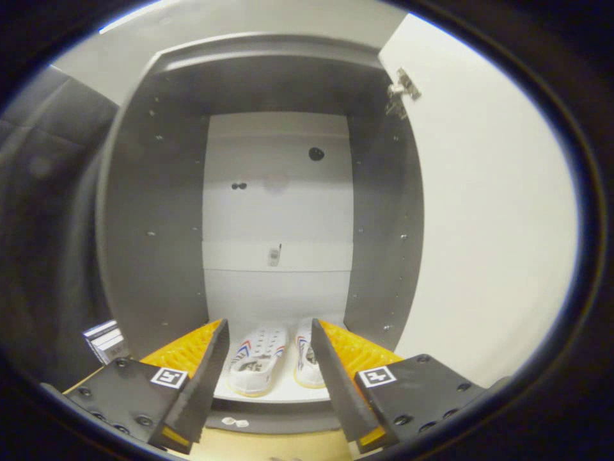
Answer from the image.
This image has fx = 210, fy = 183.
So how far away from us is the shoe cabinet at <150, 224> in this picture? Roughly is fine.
Its depth is about 22 cm.
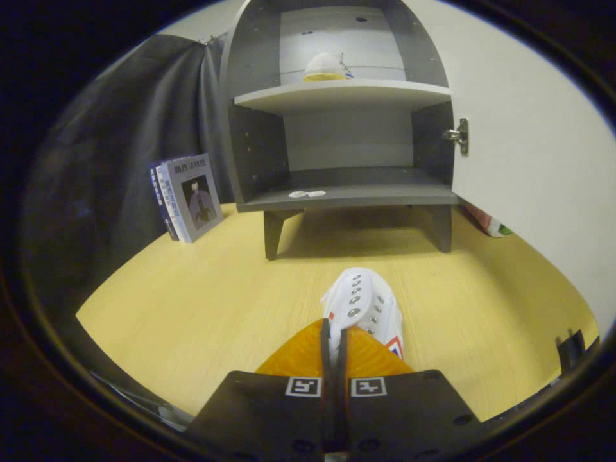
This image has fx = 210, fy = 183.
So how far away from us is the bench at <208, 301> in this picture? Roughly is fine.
Its depth is about 29 cm.
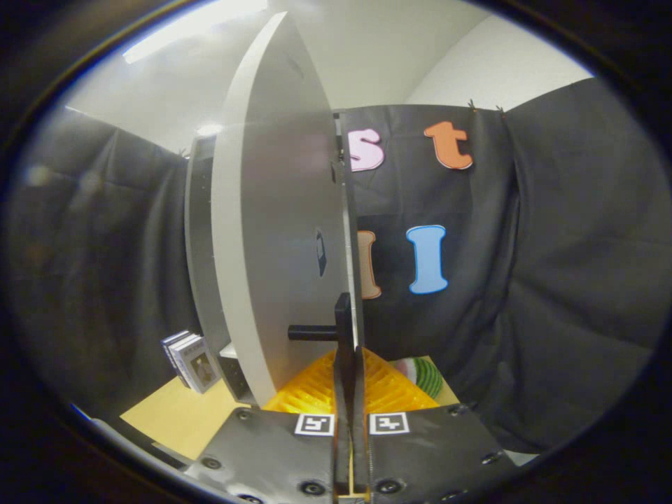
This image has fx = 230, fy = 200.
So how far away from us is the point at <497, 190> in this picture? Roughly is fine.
Its depth is about 74 cm.
